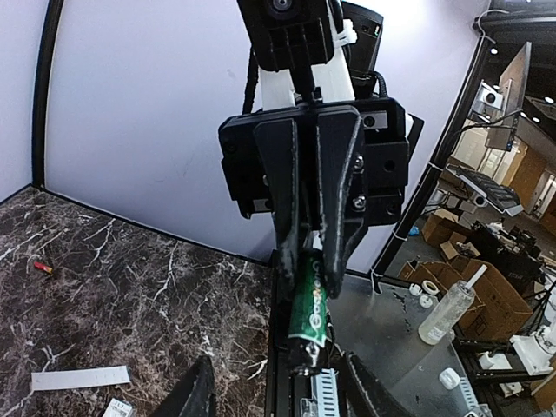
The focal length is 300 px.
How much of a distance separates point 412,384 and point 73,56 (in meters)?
1.079

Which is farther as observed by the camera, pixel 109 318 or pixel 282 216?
pixel 109 318

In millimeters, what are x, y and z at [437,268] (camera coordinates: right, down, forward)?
(1223, 426, 1925)

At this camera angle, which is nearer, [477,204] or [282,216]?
[282,216]

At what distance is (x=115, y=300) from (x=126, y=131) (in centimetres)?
40.2

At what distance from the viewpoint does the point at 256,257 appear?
2.601 ft

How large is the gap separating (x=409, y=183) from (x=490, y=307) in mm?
1580

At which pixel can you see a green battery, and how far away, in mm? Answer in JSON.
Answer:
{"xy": [311, 308], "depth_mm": 81}

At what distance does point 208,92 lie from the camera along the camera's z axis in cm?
60.6

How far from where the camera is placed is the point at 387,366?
522 mm

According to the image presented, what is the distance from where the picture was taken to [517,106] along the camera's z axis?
0.393 metres

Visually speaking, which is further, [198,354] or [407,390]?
[407,390]

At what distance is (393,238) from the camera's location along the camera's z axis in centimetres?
73.2

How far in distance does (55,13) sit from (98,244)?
58.8 centimetres

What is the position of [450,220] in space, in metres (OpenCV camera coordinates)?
(2.130, 0.124, 3.094)

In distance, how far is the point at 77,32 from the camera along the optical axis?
53.7cm

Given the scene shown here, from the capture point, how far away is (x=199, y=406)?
0.206ft

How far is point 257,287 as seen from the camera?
631 millimetres
